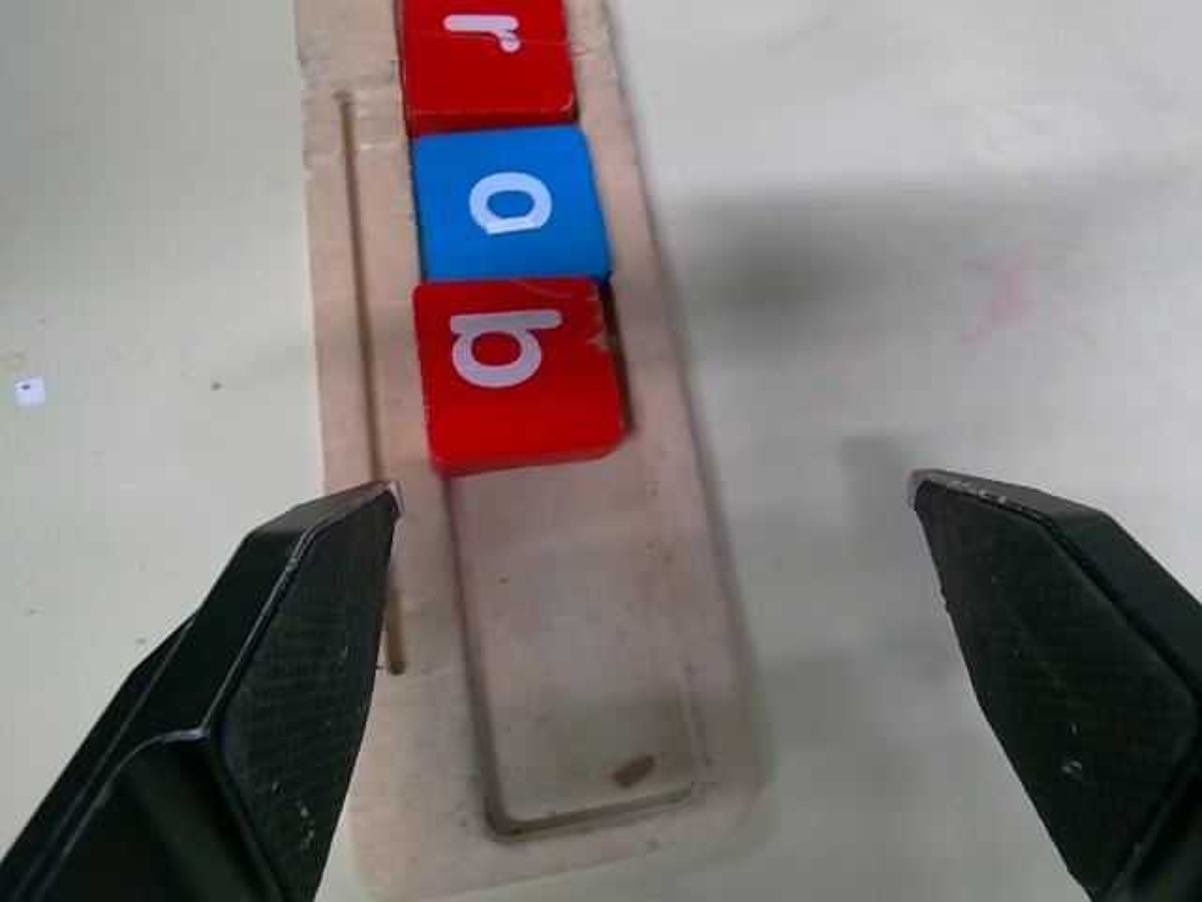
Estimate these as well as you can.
Operator: Quick one: in the image, is the pale bare-wood tray at (560, 722) down or up from the blue block at (508, 198)?
(A) down
(B) up
Robot: A
Operator: Quick one: the blue block at (508, 198) narrower than 0.07 meters?
(A) Yes
(B) No
Robot: A
